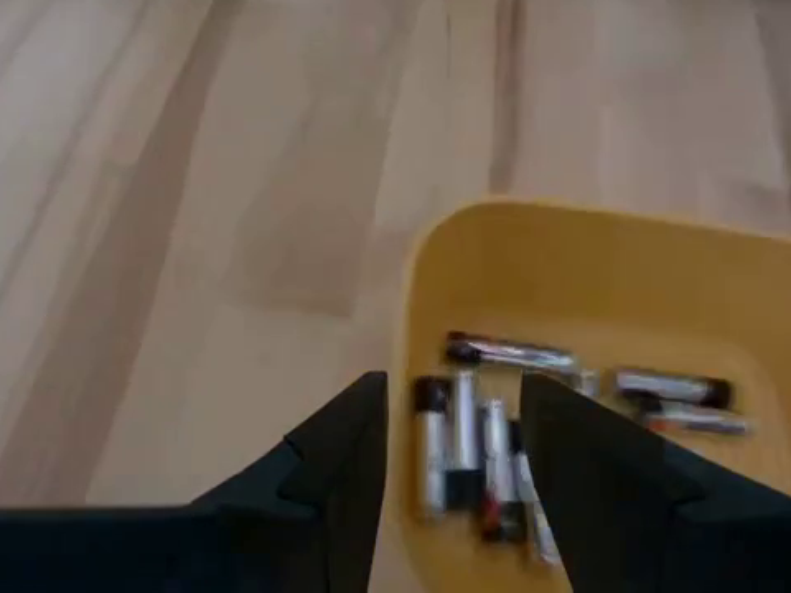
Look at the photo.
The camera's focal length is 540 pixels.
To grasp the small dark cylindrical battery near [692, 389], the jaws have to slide right.
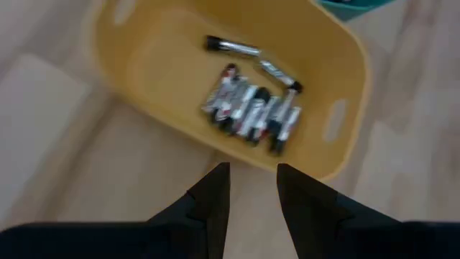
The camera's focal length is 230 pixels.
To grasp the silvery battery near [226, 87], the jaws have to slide left.
